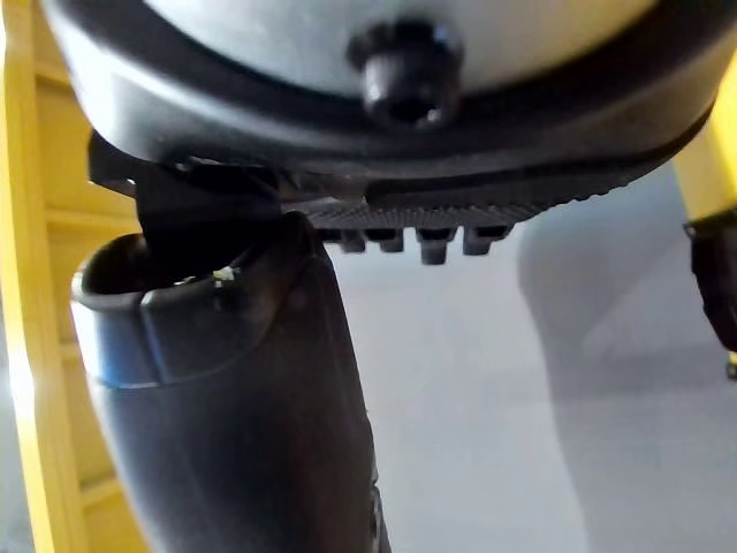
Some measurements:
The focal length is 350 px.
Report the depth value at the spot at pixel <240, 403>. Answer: 6.2 cm
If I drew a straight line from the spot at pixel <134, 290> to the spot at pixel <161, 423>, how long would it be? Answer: 2.4 cm
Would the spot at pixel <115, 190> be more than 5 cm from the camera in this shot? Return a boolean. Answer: true
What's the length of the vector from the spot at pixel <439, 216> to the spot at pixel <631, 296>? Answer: 12.4 cm
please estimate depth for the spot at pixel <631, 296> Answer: 15.5 cm
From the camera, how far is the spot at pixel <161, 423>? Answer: 6.1 cm
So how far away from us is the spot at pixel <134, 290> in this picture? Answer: 6.1 cm
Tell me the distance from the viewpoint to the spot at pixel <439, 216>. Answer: 8.3 cm
